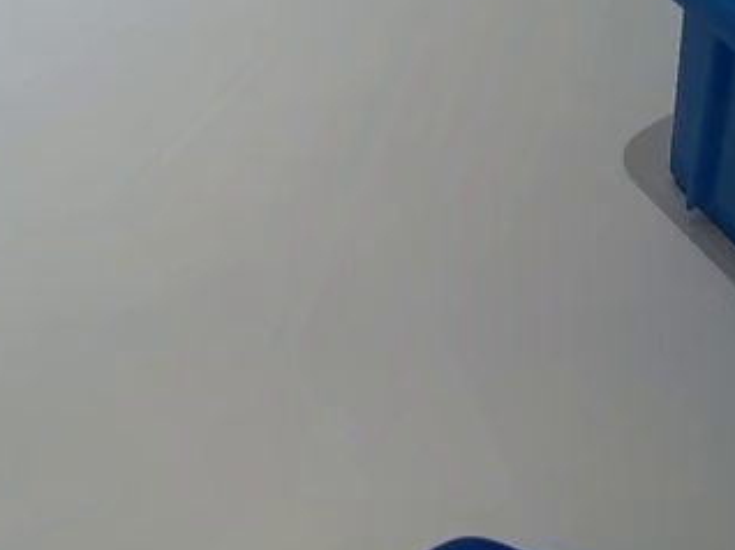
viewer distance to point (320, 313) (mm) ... 229
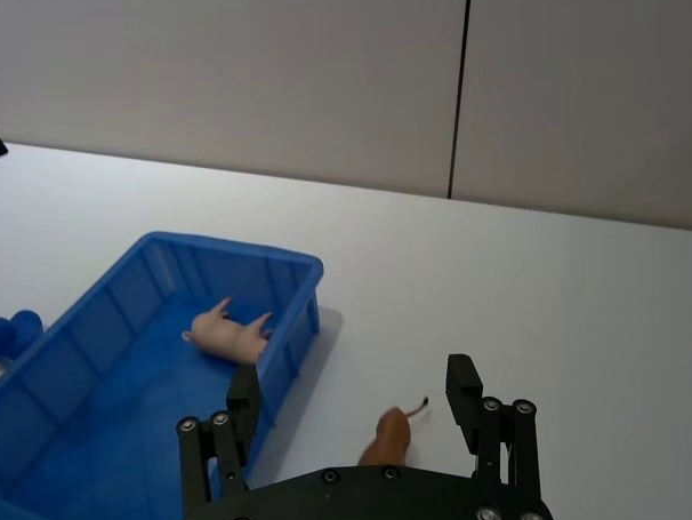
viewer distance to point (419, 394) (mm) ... 351
